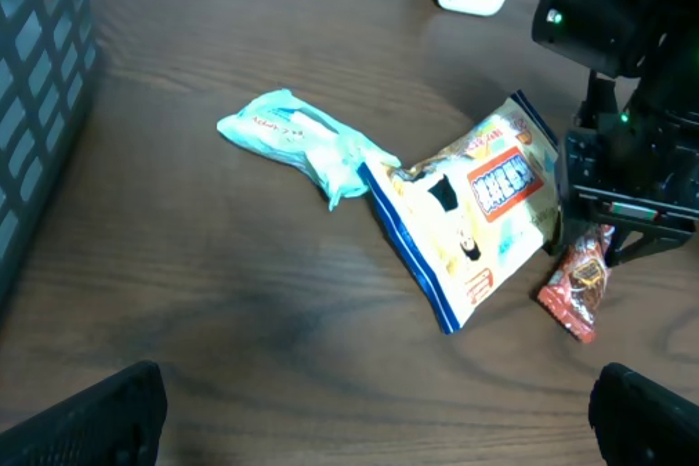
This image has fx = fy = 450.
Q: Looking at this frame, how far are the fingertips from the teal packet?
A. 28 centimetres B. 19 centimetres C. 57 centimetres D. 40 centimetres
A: A
